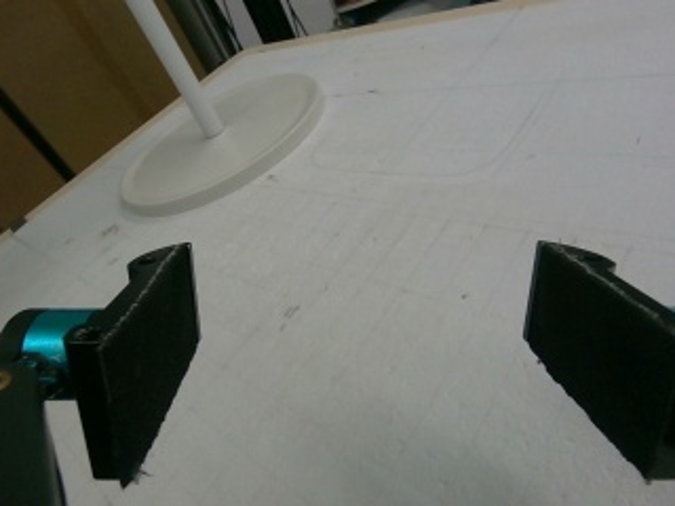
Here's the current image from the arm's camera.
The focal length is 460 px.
depth from camera for the surface at (446,74)
[A] 0.355 m [B] 0.176 m

A

What depth would a depth sensor at the camera report for the surface at (496,121)?
[A] 2.896 m [B] 0.282 m [C] 1.332 m [D] 0.613 m

B

Range to the surface at (287,89)?
[A] 0.627 m [B] 0.437 m

B

Estimate the depth separation of the surface at (121,117) relative to the surface at (277,91).
[A] 1.327 m [B] 1.979 m

A

What's the camera depth reading for the surface at (22,45)?
[A] 3.976 m [B] 1.488 m [C] 2.432 m

B

